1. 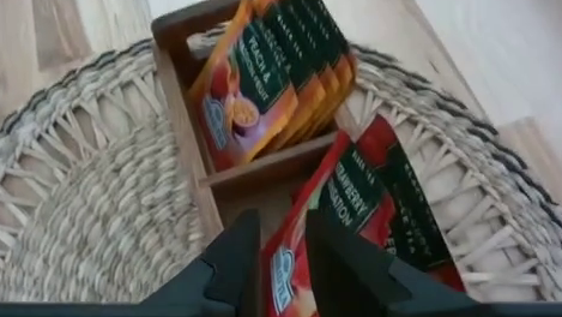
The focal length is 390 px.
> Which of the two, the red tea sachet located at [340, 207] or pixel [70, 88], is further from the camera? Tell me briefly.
My answer is pixel [70, 88].
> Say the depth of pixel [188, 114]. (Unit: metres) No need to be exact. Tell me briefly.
Approximately 0.18 m.
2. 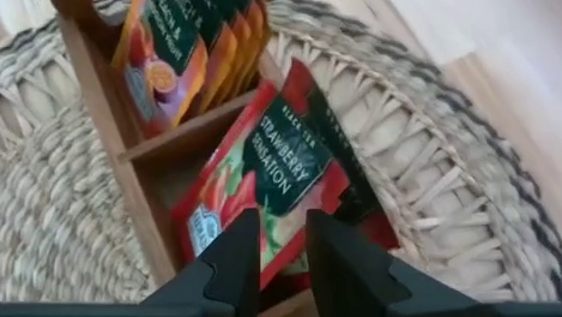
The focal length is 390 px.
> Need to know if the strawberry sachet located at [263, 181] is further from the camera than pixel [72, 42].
no
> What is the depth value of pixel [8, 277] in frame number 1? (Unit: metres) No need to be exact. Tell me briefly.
The depth is 0.20 m.
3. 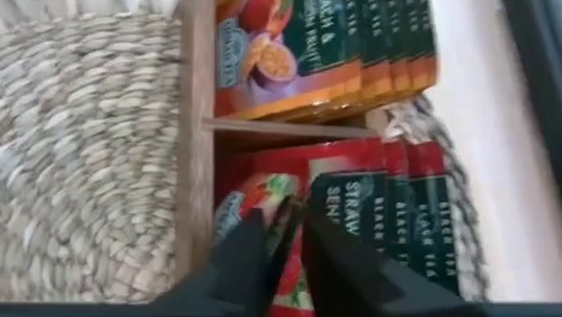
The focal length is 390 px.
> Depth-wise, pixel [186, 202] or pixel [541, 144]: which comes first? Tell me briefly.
Going with pixel [186, 202].
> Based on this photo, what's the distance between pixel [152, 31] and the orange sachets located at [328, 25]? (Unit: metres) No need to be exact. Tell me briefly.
Estimated: 0.09 m.
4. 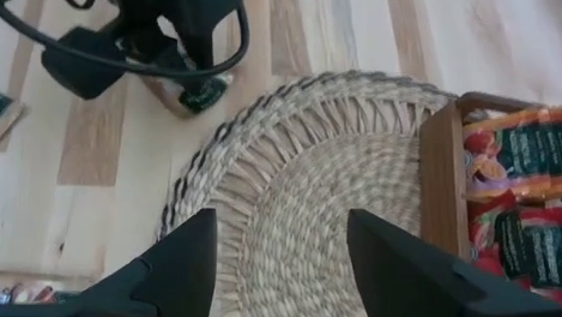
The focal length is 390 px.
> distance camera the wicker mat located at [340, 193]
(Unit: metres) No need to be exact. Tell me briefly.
It's roughly 0.33 m from the lens.
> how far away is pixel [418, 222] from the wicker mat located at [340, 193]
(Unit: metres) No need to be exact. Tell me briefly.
Just about 0.07 m.
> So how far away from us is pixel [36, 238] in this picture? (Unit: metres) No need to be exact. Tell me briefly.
Somewhere near 0.27 m.
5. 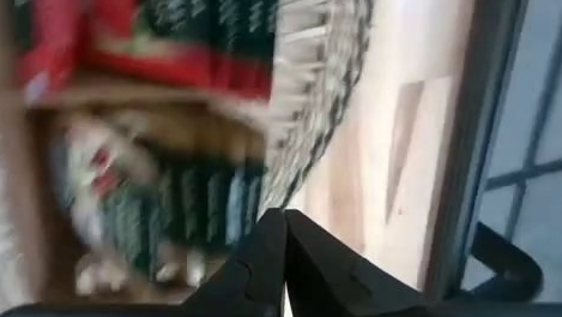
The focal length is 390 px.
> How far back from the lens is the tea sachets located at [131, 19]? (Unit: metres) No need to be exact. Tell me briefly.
0.11 m from the camera.
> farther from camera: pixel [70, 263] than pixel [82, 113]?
yes
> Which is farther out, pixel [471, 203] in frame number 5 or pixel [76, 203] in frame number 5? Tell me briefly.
Pixel [471, 203] in frame number 5 is further.
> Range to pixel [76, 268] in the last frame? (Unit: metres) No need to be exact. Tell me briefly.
I'd estimate 0.15 m.
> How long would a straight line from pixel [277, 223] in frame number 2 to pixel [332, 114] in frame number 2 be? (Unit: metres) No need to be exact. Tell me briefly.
My estimate is 0.04 m.
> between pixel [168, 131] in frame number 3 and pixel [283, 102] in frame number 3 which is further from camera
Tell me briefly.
Pixel [168, 131] in frame number 3 lies farther out.
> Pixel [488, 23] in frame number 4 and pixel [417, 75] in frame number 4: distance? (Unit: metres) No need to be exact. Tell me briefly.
Roughly 0.12 m in a straight line.
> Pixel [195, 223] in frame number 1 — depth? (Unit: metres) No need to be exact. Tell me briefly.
Maybe 0.21 m.
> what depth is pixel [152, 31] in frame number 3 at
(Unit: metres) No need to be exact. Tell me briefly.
It's about 0.19 m away.
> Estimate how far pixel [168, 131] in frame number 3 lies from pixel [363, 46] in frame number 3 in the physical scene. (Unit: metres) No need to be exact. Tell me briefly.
Approximately 0.10 m.
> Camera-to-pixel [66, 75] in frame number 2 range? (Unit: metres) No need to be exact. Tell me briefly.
Depth: 0.22 m.
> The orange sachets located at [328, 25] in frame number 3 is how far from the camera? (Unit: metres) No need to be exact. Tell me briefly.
Looks like 0.14 m.
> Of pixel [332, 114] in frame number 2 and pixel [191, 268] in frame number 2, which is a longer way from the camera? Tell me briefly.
It's pixel [332, 114] in frame number 2.
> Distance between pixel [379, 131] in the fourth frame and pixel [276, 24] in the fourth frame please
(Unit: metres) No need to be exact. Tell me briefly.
approx 0.15 m
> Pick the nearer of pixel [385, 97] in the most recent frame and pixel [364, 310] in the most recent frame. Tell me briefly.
Pixel [364, 310] in the most recent frame sits closer.
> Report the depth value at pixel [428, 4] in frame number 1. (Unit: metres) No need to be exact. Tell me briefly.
0.27 m, roughly.
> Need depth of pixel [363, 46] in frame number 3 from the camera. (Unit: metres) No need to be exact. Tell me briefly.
Somewhere near 0.14 m.
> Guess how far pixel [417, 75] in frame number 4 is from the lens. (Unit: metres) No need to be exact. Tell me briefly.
0.40 m.
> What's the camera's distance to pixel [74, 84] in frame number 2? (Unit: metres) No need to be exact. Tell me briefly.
0.22 m.
